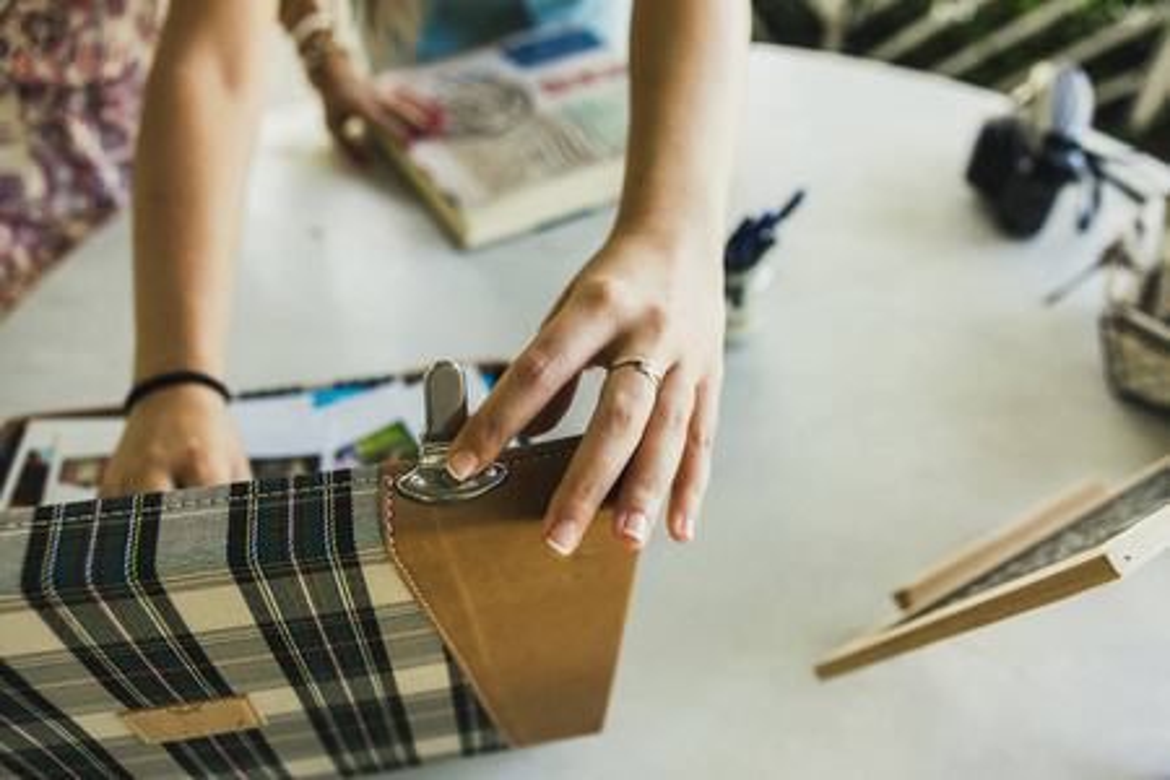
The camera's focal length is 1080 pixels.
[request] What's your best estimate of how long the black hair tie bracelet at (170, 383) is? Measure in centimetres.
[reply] 5.6 centimetres
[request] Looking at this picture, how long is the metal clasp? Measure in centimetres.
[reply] 6.2 centimetres
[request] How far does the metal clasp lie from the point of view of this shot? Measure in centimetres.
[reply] 47.5 centimetres
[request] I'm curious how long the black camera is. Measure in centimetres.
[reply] 13.1 centimetres
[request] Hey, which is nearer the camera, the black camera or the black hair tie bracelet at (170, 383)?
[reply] the black hair tie bracelet
